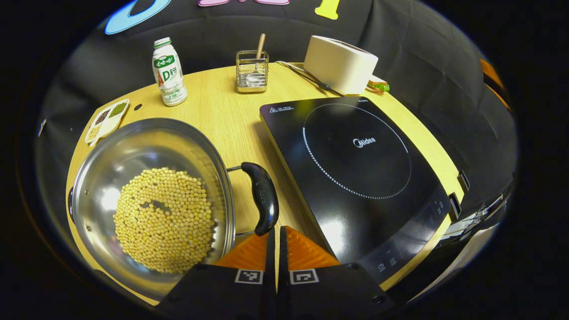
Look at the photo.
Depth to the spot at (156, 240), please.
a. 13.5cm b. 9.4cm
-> a.
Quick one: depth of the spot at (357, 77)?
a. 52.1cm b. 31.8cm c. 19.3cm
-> b.
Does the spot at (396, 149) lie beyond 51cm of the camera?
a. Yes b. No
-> b.
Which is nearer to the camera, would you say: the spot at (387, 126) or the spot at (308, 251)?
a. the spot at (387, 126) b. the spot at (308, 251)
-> b.
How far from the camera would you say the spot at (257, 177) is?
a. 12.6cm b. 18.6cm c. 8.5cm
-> a.
